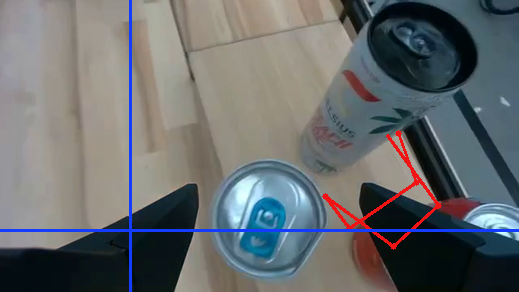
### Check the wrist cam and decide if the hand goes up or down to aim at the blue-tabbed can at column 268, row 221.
Down

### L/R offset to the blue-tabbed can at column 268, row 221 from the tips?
6 mm left

